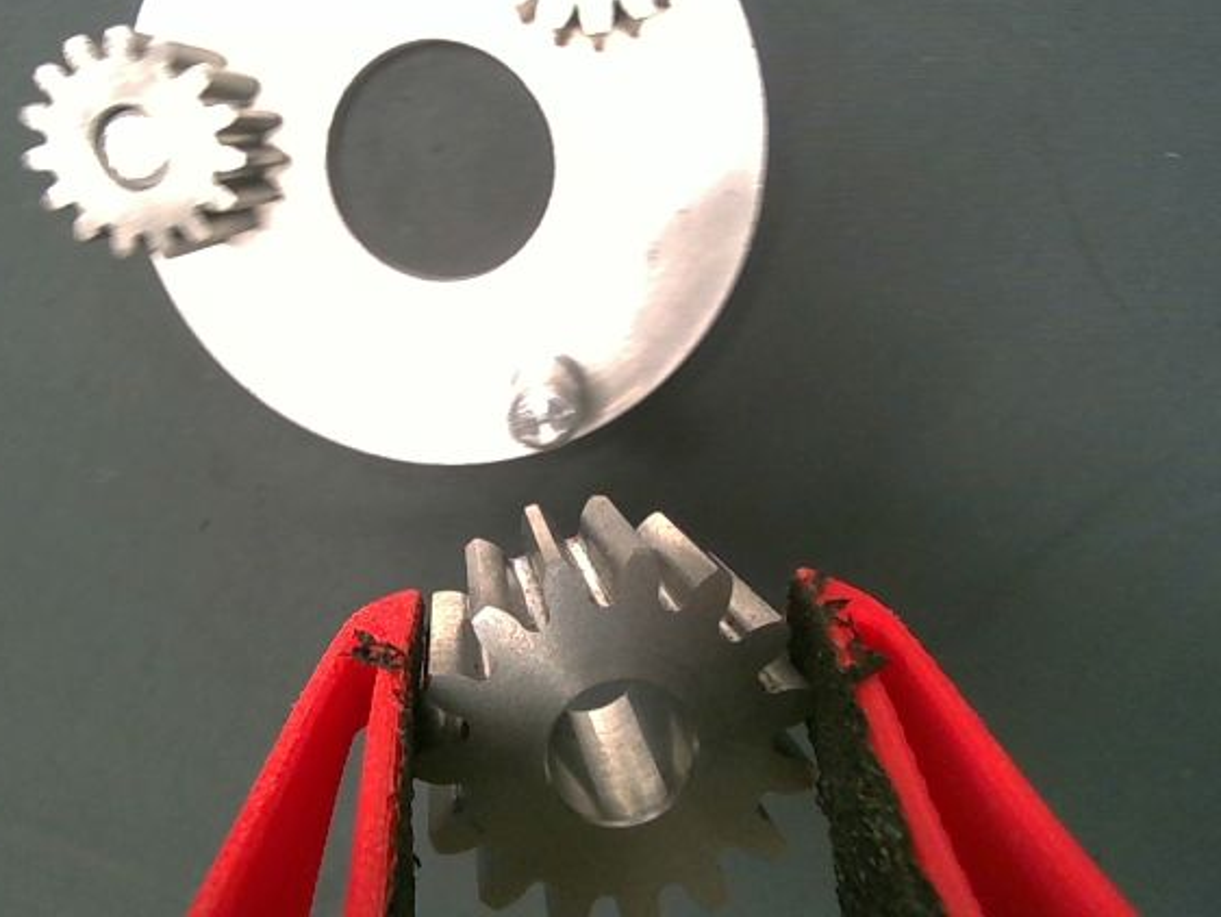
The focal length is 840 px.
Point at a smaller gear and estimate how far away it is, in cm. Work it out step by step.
Pixel: (161, 157)
Opposite edges: (121, 252), (181, 46)
Span in pixels = √((181 − 121)² + (252 − 46)²) = 215 px
True span ≈ 4.0 cm
Distance from the camera = focal length × true span ÷ span in pixels = 840 × 4.0 ÷ 215 = 15.6 cm
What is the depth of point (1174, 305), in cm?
18.7
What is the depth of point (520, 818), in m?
0.084
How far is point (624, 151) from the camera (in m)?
0.175
